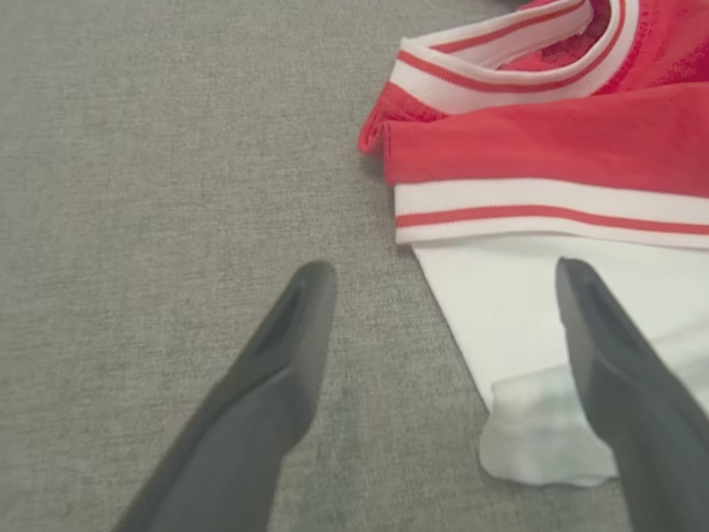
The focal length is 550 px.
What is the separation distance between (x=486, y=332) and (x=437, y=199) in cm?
4.2

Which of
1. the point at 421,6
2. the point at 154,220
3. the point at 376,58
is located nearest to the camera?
the point at 154,220

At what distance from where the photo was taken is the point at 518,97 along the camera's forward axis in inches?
6.76

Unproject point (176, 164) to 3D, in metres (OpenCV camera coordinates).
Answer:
(-0.056, -0.033, 0.192)

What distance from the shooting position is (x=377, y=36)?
23.0cm

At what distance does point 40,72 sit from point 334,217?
0.133m

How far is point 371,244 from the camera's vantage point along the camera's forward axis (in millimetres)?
170

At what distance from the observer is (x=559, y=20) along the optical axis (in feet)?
0.632

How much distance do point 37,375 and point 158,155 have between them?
0.251ft

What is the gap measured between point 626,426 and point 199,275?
0.416 feet

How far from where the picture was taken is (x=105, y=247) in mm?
174

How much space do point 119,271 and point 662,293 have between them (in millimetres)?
154

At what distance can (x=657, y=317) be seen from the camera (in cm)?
14.3

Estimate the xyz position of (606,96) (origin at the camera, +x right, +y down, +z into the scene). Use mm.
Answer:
(79, -53, 161)

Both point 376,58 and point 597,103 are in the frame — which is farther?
point 376,58

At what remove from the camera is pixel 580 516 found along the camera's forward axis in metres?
0.129

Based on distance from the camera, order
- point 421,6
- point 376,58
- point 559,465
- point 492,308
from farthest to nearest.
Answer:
point 421,6, point 376,58, point 492,308, point 559,465

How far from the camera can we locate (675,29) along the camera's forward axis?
180 millimetres

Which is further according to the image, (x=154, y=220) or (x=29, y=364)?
(x=154, y=220)

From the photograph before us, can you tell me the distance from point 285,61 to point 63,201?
92mm

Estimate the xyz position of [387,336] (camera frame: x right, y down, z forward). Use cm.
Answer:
(1.0, 1.9, 15.4)

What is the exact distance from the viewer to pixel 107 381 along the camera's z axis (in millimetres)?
153
